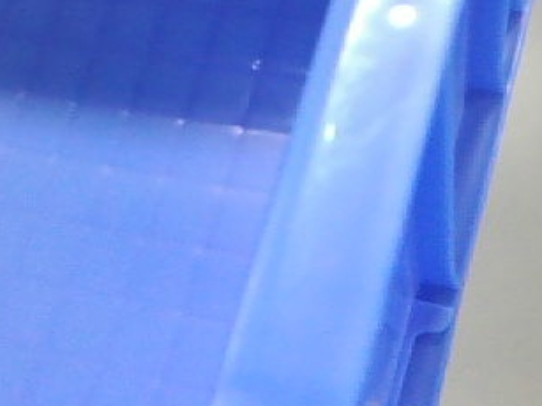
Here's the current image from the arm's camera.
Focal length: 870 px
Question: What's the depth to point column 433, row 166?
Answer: 25.4 centimetres

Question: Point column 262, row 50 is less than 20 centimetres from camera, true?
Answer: no

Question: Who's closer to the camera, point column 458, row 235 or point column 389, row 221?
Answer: point column 389, row 221

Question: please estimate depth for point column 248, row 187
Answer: 27.7 centimetres

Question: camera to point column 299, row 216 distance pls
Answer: 12.6 centimetres

